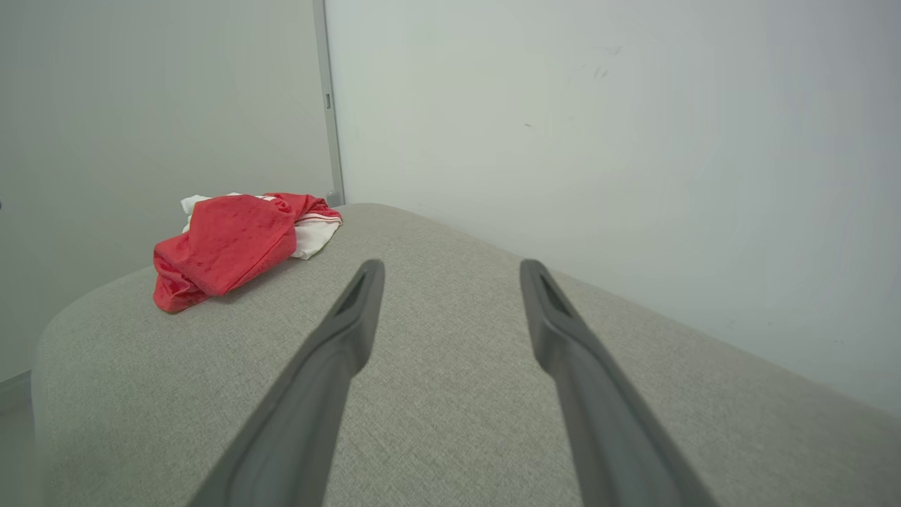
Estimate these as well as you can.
Q: Let me know the length of the garment at 233,239.
A: Approx. 10.0 in
